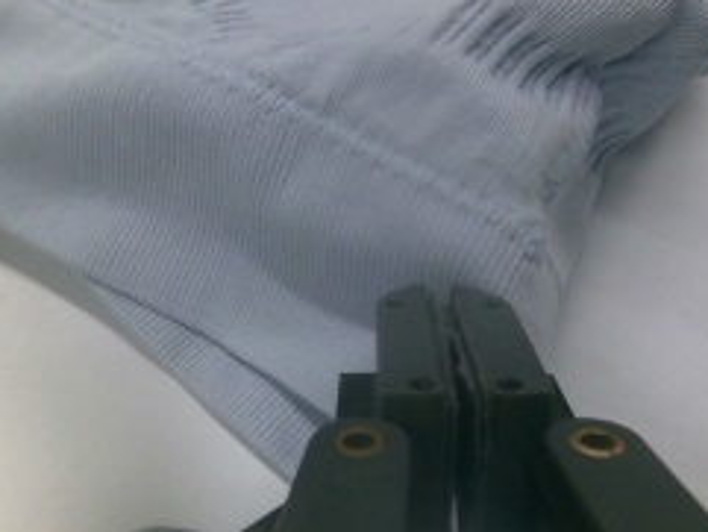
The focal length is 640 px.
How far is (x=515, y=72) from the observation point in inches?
4.25

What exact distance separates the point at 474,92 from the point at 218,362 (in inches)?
2.70

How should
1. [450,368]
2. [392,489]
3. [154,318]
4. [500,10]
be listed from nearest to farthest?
[392,489], [450,368], [500,10], [154,318]

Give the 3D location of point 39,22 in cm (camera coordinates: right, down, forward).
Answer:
(-7.5, -5.8, 15.9)

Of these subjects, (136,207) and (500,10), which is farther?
(136,207)

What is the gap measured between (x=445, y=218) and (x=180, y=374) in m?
0.059

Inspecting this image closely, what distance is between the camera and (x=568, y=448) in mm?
66

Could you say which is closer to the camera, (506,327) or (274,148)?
(506,327)

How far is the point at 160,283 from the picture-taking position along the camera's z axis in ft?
0.430

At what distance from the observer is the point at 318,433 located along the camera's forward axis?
7.0 cm

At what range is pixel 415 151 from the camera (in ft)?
0.338

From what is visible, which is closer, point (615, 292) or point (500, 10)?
point (500, 10)

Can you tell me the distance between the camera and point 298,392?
114mm

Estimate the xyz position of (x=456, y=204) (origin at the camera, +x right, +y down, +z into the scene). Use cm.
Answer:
(1.6, -1.0, 10.1)

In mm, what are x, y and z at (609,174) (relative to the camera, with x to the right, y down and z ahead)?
(68, -24, 168)

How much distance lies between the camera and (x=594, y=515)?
5.6 cm

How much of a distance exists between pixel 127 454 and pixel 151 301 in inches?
1.23

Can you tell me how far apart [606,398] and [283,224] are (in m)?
0.076

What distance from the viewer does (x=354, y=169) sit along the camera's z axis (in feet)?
0.349

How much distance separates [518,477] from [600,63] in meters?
0.084

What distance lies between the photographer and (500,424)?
0.073 m

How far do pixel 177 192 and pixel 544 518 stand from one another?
94 mm

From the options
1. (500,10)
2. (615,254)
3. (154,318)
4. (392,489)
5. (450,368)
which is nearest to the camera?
(392,489)
